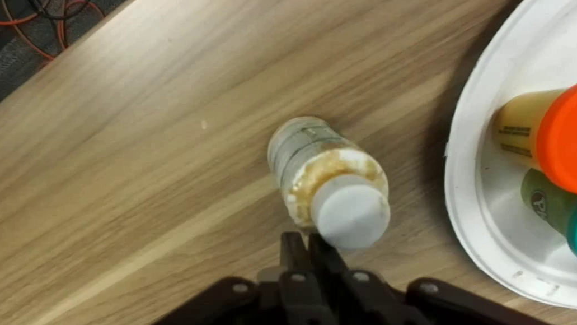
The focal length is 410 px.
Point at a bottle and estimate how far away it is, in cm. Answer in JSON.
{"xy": [332, 181], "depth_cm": 14.8}
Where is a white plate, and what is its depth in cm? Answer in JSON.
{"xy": [535, 56], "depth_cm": 20.8}
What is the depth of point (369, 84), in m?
0.222
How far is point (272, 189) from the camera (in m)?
0.249
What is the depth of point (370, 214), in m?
0.146
